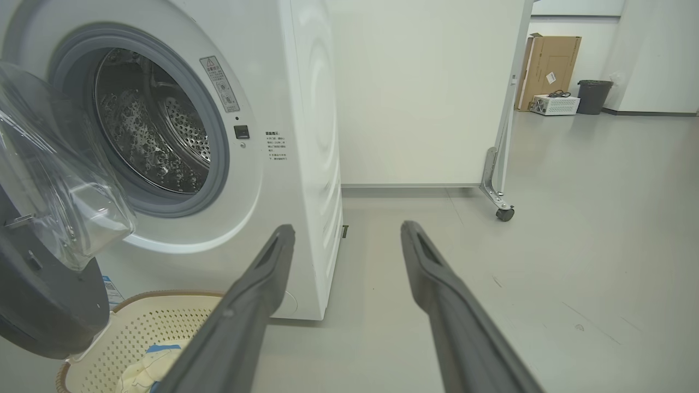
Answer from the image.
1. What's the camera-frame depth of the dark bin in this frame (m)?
2.470
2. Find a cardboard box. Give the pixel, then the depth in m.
(549, 67), 2.489 m
